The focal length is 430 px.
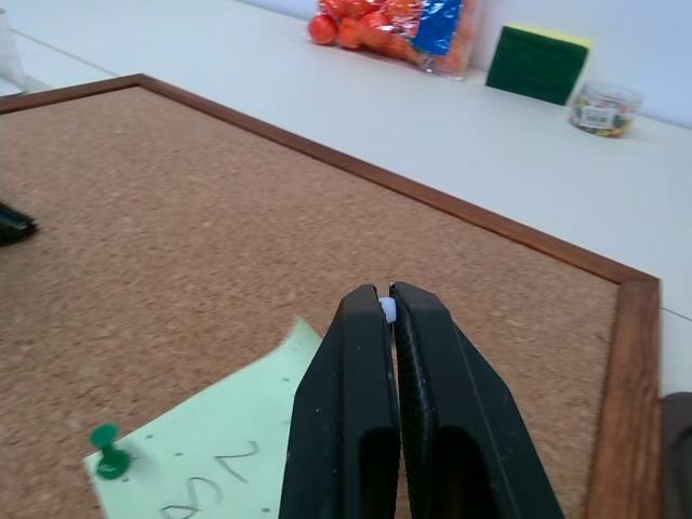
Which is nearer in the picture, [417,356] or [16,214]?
[417,356]

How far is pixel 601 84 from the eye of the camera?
0.430 meters

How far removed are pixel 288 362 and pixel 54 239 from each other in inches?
4.59

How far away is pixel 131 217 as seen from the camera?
196mm

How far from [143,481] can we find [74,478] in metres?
0.017

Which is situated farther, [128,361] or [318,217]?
[318,217]

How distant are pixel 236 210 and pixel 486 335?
0.129 meters

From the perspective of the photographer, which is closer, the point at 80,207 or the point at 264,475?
the point at 264,475

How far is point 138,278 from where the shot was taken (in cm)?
16.6

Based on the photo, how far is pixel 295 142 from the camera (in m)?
0.280

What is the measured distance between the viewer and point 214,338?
0.147 meters

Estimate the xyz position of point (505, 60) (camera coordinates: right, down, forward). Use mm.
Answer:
(195, -230, 486)

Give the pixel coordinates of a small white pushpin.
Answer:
(387, 309)

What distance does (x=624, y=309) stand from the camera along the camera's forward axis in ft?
0.606

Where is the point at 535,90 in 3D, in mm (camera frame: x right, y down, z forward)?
(232, -197, 490)

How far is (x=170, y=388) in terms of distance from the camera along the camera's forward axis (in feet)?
0.428

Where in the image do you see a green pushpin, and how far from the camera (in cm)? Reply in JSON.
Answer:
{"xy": [107, 449], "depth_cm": 10.4}

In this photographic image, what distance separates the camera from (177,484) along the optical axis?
10.9cm
